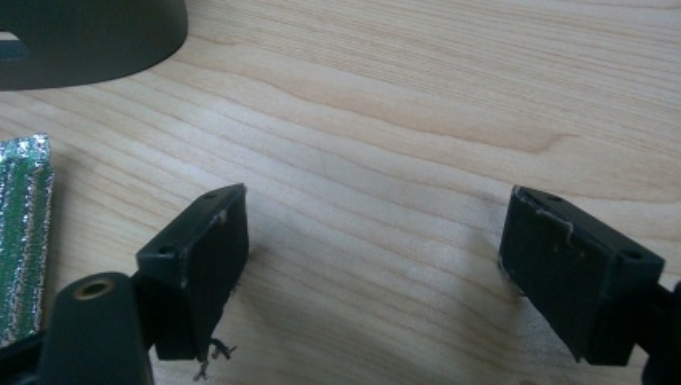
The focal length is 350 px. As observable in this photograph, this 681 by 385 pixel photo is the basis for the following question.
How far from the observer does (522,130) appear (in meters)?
0.125

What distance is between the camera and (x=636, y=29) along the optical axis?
0.151m

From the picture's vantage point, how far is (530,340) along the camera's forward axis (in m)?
0.092

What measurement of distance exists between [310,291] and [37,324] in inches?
2.79

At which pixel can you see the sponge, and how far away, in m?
(23, 233), 0.095 m

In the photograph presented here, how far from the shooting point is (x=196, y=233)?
2.59 inches

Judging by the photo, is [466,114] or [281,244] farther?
[466,114]

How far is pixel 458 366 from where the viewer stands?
0.292ft

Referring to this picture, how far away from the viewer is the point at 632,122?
0.126 m

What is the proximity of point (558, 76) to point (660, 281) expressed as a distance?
0.081 m

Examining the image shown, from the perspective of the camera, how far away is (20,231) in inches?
3.72

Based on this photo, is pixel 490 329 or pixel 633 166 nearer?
pixel 490 329

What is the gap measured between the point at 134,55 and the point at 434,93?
117mm

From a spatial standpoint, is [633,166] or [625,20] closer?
[633,166]

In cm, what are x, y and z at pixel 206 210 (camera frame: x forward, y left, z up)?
(7.4, 2.8, -0.4)

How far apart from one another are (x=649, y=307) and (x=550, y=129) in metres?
0.082

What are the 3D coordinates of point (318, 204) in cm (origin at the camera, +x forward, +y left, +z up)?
(11.1, 0.7, -0.4)

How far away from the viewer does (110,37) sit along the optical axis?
0.413 ft
